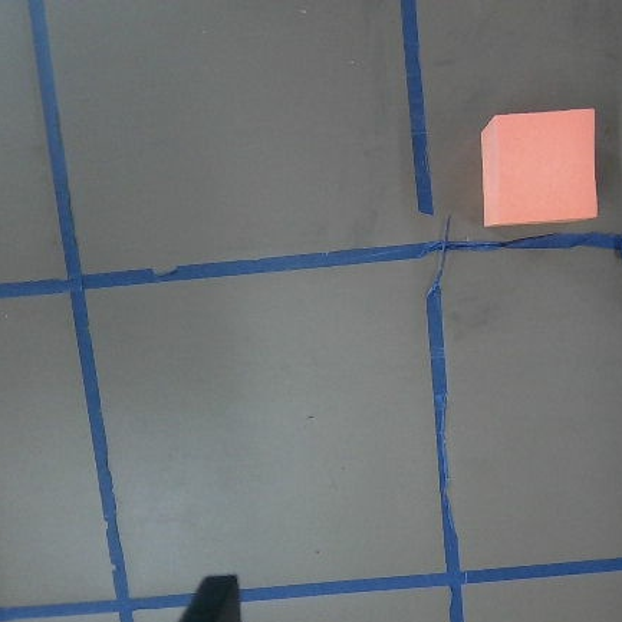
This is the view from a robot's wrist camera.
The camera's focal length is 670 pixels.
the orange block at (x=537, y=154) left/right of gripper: right
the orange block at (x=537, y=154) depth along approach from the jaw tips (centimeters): 25
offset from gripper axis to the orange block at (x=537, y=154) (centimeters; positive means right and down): (7, -15)
